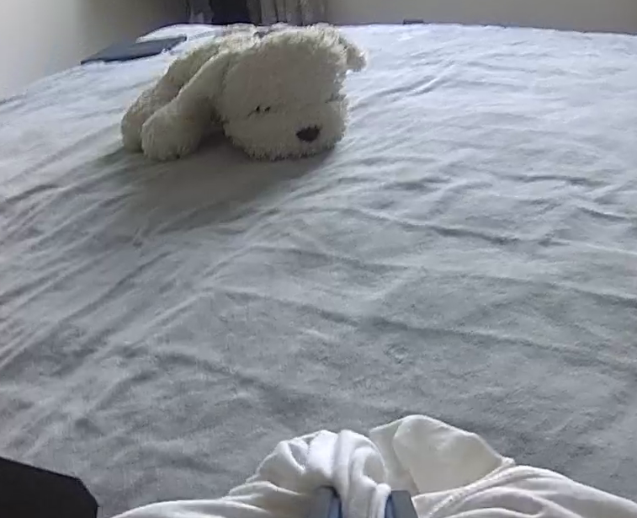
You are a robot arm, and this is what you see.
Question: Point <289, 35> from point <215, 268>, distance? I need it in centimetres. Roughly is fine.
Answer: 27 centimetres.

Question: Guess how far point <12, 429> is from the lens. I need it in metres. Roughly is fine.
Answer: 0.26 metres.

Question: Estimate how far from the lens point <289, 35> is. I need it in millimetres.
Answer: 542 millimetres.

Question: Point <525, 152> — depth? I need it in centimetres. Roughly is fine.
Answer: 52 centimetres.

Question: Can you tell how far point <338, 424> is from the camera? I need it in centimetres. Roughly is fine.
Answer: 24 centimetres.

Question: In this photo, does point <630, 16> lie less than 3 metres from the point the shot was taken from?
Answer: Yes.

